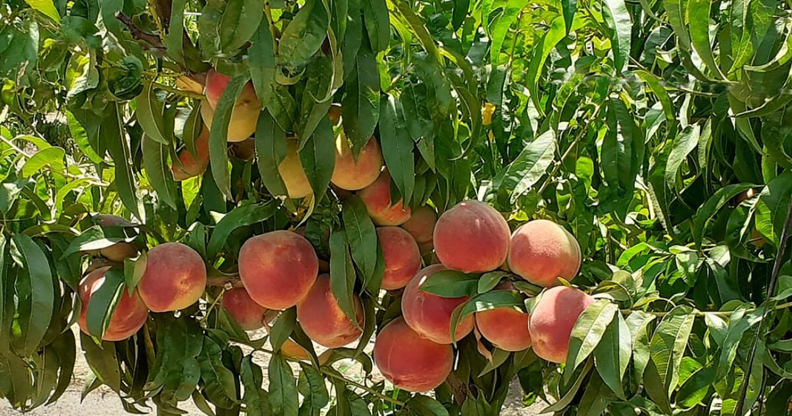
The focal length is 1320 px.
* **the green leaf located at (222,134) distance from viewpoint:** 4 feet
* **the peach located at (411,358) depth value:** 5 feet
